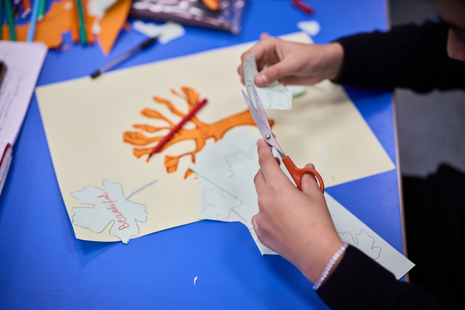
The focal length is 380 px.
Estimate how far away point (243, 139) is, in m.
0.442
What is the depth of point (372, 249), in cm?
37.1
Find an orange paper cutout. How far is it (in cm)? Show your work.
Position in the image: (182, 133)
Endpoints: (123, 140), (272, 120)
Apparent size = √((272 − 123)² + (140 − 120)²) = 150 px
Actual size ≈ 17.9 cm
Depth = focal length × actual size / apparent size = 380 × 17.9 / 150 = 45.3 cm
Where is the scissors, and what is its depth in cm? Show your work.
Position in the image: (274, 143)
Endpoints: (242, 90), (323, 193)
Apparent size = √((323 − 242)² + (193 − 90)²) = 131 px
Actual size ≈ 13.1 cm
Depth = focal length × actual size / apparent size = 380 × 13.1 / 131 = 38.0 cm
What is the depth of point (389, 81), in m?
0.484
